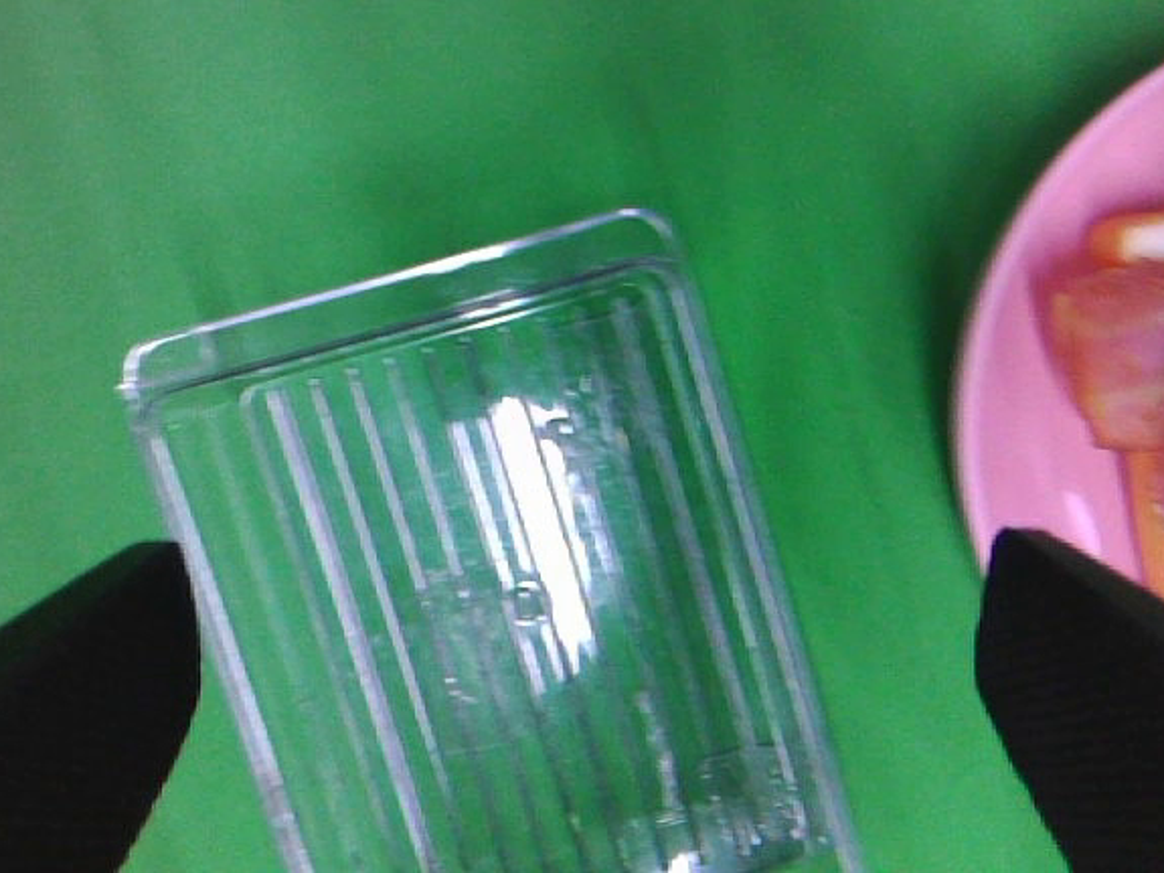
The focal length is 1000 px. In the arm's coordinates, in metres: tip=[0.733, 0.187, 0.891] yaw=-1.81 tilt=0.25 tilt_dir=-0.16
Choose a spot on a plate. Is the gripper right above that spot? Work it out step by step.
Plate: pixel (1160, 148)
Spot straight below the gripper: (587, 389)
Offset right in the picture ≈ 0.146 m
Offset up in the picture ≈ 0.068 m
Picture right, in the arm's axes = (cos(yaw), sin(yaw)) = (cos(-1.81), sin(-1.81)) = (-0.237, -0.972)
Picture up, in the arm's axes = (-sin(yaw), cos(yaw)) = (0.972, -0.237)
Move = offset right × picture right + offset up × picture up = 0.146 × (-0.237, -0.972) + 0.068 × (0.972, -0.237) = (0.031, -0.158) m
Goal = tip + move = (0.733, 0.187) + (0.031, -0.158) = (0.764, 0.029) m
Length of the move = √(0.031² + (-0.158)²) = 0.161 m
Lined up (within 0.02 m)? 0.161 ≥ 0.02, so no
